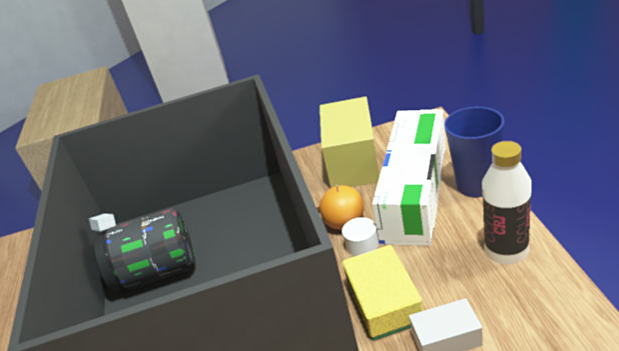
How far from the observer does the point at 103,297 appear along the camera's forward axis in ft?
2.591

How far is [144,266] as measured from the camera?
0.752 metres

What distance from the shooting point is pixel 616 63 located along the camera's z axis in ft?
7.963

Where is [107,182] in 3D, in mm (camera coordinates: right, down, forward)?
(-301, 11, 887)

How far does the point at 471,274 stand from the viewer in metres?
0.700

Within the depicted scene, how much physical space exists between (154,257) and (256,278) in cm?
26.2

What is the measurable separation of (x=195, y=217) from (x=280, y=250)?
0.561 feet

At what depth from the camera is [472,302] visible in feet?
2.184

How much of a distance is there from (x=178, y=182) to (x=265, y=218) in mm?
156

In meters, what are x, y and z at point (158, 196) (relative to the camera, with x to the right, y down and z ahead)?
(-0.234, 0.033, 0.921)

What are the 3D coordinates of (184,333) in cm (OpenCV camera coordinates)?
(-11.7, 14.7, 54.9)

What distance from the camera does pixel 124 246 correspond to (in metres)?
0.749

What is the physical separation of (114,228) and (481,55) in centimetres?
229.1

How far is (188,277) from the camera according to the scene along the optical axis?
79.5cm

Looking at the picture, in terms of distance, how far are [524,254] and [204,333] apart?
38.7 cm

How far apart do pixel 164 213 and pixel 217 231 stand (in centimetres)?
10.7

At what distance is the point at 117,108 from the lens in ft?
8.286

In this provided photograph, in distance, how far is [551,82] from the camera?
7.916ft
